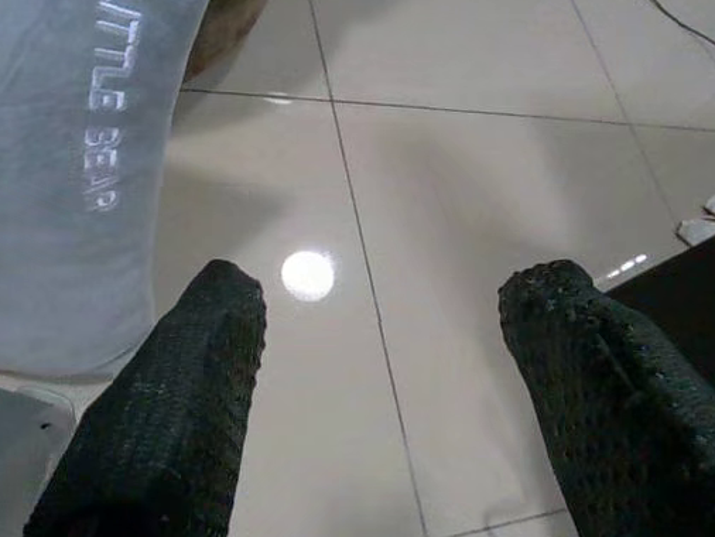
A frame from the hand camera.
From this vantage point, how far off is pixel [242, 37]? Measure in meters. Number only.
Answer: 0.76
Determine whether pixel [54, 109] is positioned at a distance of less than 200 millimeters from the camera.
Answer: No
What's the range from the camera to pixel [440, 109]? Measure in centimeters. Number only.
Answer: 89
